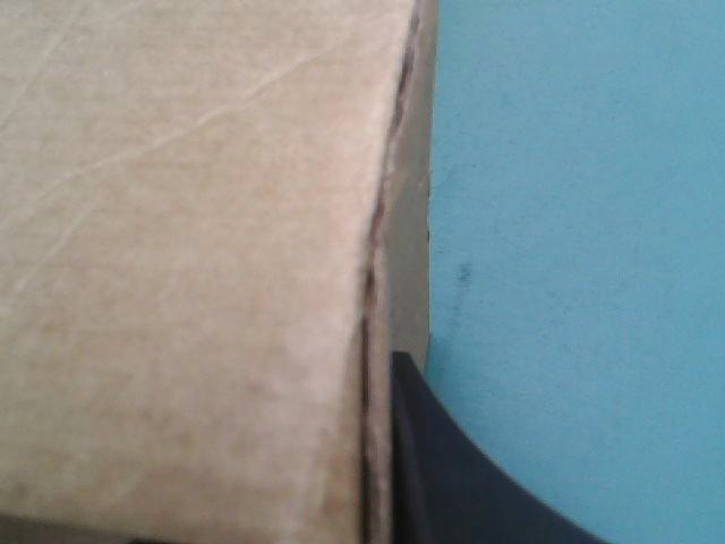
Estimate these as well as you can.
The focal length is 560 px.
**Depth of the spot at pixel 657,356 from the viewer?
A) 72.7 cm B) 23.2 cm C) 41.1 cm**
B) 23.2 cm

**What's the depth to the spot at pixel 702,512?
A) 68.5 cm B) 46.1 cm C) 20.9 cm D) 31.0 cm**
C) 20.9 cm

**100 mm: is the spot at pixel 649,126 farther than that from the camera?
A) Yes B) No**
A) Yes

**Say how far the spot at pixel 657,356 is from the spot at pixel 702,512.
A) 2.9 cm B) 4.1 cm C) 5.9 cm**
C) 5.9 cm

